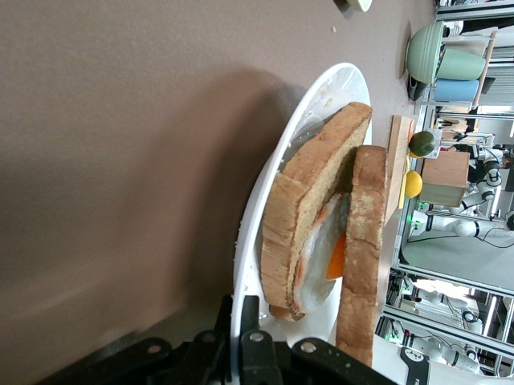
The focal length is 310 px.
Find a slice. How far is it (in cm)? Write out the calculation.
Position in the image: (357, 306)
Opposite edges: (346, 253), (379, 256)
Size in the image = √((379 − 346)² + (256 − 253)²) = 33 px
Actual size ≈ 1.7 cm
Distance = focal length × actual size / size in the image = 310 × 1.7 / 33 = 16.0 cm
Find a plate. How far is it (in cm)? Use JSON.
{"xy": [341, 86], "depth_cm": 19.0}
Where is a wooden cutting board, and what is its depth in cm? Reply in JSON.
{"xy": [402, 124], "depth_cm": 67.0}
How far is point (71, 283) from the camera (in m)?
0.092
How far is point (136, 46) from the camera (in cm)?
9.8
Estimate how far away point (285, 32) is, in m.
0.179
